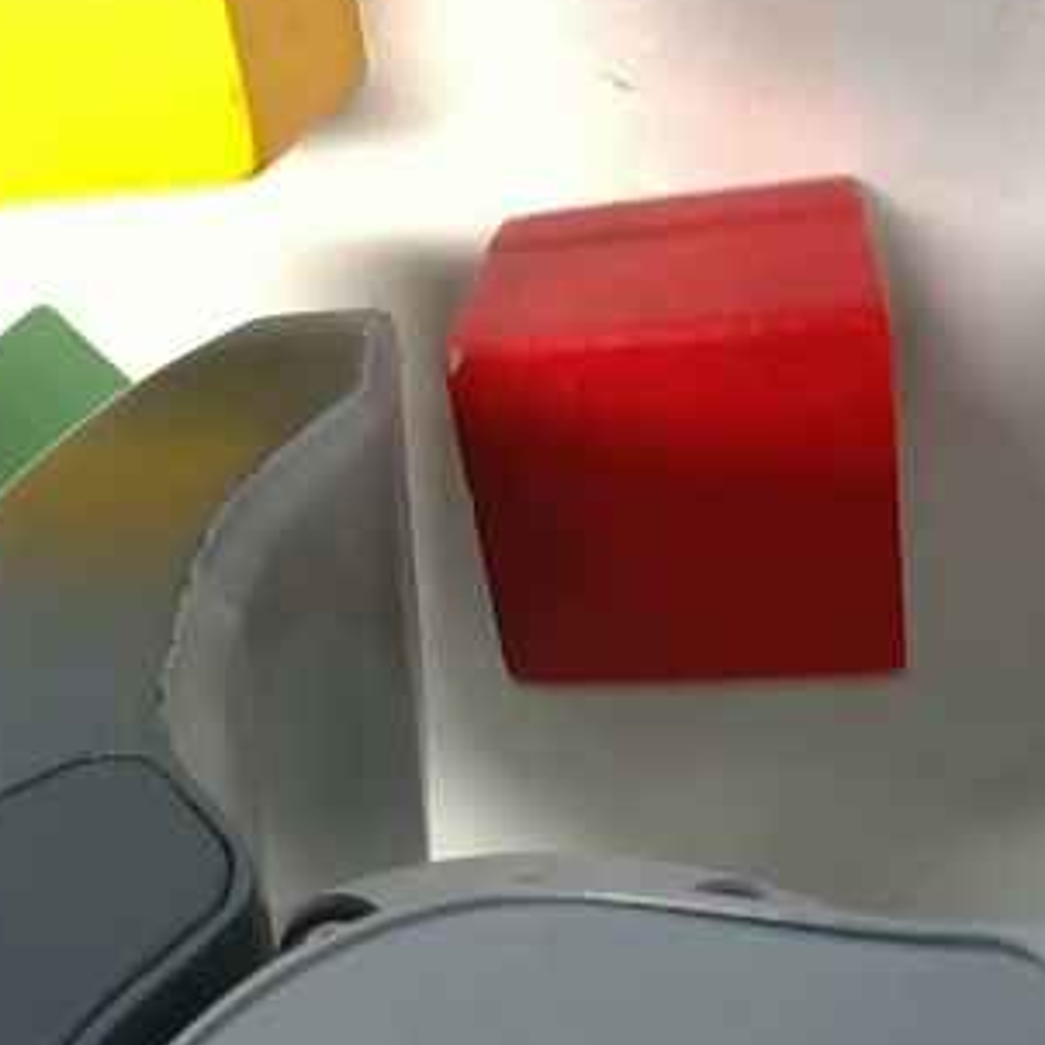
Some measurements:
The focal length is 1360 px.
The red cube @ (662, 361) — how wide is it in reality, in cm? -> 3.9 cm
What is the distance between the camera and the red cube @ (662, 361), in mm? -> 123 mm
